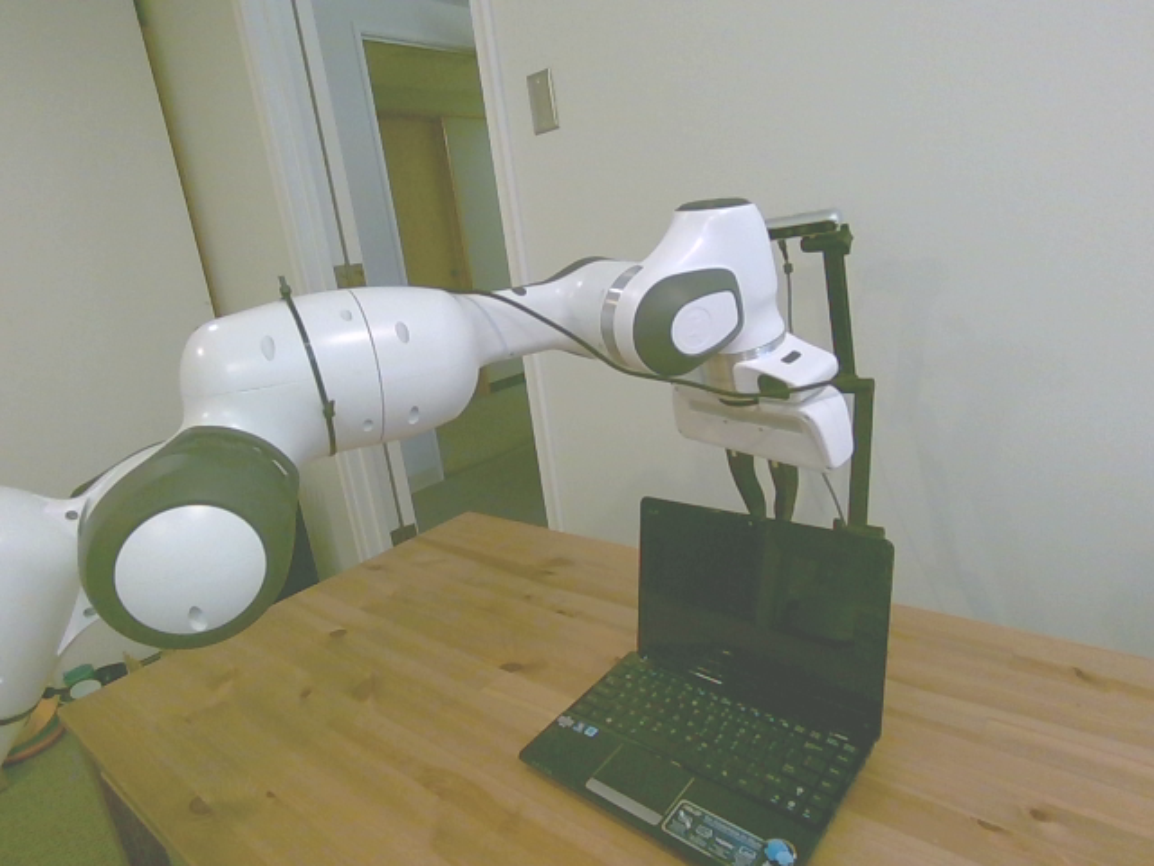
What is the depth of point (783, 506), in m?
0.730
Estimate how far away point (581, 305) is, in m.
0.639
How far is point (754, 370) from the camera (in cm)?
63.9
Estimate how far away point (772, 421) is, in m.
0.679
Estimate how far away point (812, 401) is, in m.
0.629
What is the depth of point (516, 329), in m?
0.630
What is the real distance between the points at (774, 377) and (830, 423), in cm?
6.4
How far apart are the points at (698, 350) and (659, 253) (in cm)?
8.9
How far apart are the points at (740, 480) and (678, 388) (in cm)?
11.8
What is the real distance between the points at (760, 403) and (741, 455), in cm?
9.8
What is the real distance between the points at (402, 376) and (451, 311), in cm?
6.2
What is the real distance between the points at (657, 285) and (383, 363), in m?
0.233
